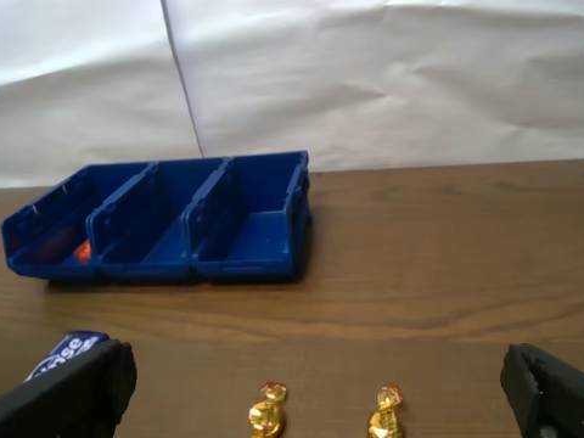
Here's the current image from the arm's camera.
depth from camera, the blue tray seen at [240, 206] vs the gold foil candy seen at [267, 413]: farther
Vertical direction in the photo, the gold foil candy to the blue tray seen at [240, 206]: up.
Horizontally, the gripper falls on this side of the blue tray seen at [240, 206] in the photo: right
